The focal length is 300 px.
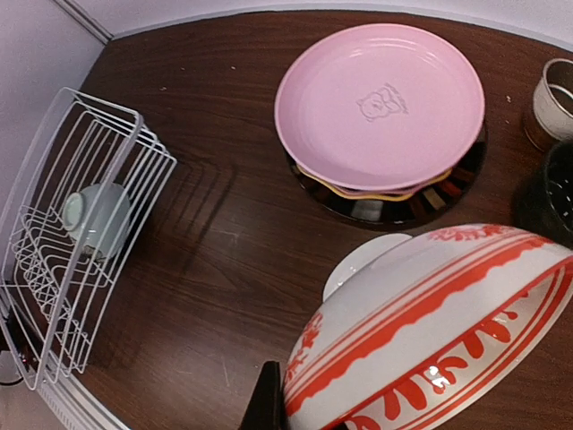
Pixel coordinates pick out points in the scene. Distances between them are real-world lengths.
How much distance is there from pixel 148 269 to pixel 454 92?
1.359 feet

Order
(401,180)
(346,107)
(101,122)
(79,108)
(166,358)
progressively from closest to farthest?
1. (401,180)
2. (346,107)
3. (166,358)
4. (101,122)
5. (79,108)

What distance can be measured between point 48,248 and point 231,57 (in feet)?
1.644

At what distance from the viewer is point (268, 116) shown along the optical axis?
37.7 cm

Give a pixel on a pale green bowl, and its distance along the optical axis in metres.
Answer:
(94, 215), 0.283 metres

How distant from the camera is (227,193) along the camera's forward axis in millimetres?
365

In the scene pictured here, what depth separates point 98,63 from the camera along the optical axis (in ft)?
1.973

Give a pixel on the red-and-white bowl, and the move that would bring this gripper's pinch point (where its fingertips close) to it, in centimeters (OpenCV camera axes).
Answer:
[430, 322], offset (2.5, -3.3, -4.0)

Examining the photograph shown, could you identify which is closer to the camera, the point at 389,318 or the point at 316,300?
the point at 389,318

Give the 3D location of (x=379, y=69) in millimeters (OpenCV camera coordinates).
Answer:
(92, -150, 284)

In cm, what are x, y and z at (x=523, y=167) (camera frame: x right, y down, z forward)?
(25.4, -4.9, 26.3)

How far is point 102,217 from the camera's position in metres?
0.340

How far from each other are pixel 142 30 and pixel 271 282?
2.140 feet

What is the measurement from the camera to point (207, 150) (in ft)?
1.290

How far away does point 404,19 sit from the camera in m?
0.357

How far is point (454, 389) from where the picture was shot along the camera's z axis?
4.11 inches

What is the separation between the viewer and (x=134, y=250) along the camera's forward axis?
1.282 feet

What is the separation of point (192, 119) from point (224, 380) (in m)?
0.355

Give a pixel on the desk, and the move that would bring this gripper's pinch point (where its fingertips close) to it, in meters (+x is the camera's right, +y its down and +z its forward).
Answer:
(215, 260), offset (-0.090, 0.001, 0.254)
